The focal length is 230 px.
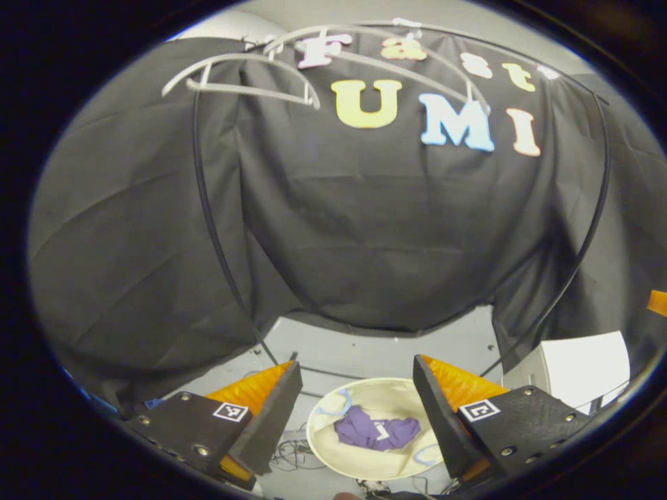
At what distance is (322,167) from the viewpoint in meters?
0.913

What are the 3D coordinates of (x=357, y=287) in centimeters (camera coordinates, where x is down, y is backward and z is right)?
(20.1, -103.7, 11.3)

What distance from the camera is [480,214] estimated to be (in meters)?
0.830

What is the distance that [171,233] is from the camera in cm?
70.3

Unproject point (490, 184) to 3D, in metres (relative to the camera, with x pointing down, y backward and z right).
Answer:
(-0.343, -0.772, 0.693)

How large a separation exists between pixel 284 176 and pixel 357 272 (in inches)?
23.81

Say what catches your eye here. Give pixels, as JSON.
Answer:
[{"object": "crumpled purple garment", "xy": [374, 431]}, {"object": "cabinet", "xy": [578, 368]}, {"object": "round cream laundry hamper", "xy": [338, 455]}]

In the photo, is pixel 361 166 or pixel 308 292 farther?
pixel 308 292

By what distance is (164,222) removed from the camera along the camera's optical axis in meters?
0.672

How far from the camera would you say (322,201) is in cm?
96.0

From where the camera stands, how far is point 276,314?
3.628 feet

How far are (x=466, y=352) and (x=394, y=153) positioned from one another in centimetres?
111.8

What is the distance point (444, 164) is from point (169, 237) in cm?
117.7

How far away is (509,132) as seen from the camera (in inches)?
25.43

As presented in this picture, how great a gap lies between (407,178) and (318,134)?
1.482ft

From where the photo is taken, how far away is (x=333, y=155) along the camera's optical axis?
88.9cm

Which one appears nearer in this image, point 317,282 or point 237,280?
point 237,280

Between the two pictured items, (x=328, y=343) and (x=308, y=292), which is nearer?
(x=328, y=343)
